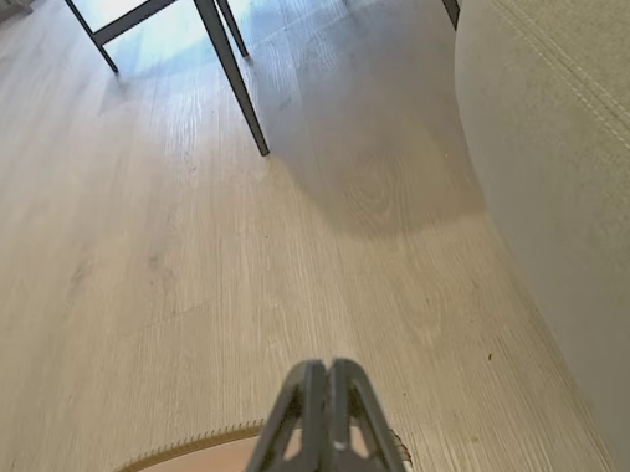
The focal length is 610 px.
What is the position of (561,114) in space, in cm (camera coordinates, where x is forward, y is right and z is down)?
(33.9, 13.5, -6.6)

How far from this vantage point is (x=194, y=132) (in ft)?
4.305

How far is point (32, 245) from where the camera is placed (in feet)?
4.164

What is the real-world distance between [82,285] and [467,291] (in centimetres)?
69.0

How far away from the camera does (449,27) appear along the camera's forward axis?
1141 millimetres

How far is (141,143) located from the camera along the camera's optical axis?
1393 millimetres

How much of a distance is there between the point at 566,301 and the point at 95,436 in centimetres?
63.0

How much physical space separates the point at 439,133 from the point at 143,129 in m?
0.785

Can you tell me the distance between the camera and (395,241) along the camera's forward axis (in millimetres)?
793

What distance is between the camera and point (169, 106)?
1.473 m

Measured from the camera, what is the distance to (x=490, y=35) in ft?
1.417

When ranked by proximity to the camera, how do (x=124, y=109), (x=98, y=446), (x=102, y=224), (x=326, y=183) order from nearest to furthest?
(x=98, y=446)
(x=326, y=183)
(x=102, y=224)
(x=124, y=109)

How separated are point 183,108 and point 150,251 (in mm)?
498

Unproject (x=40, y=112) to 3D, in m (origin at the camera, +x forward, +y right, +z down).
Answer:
(1.895, -0.834, -0.375)

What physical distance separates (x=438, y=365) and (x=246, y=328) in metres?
0.277

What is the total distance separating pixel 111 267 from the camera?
106.4cm

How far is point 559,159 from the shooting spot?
1.117 ft

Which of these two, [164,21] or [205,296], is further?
[164,21]

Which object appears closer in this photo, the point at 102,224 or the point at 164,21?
the point at 102,224

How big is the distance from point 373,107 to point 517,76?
0.679 m

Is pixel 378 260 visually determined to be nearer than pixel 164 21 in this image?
Yes

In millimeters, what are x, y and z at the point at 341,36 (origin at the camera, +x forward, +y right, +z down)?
(1327, 56, -421)

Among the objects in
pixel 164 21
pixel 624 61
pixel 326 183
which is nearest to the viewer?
pixel 624 61
